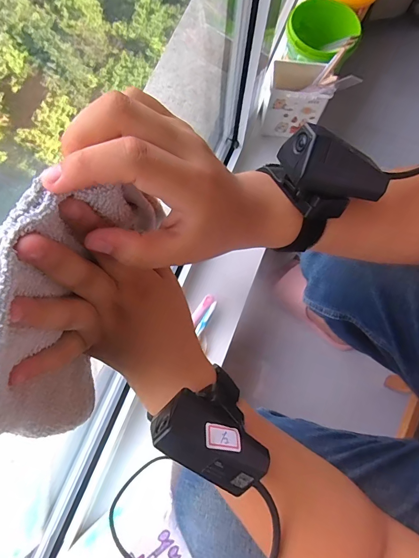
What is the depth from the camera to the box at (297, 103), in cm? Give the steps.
Edges: (287, 60), (287, 138)
Real span parallel to the image plane ≈ 14.7 cm
Span in pixels = 138 - 60 = 78 px
Focal length ≈ 360 px
Distance = focal length · real span / span in pixels = 360 · 14.7 / 78 = 67.8 cm
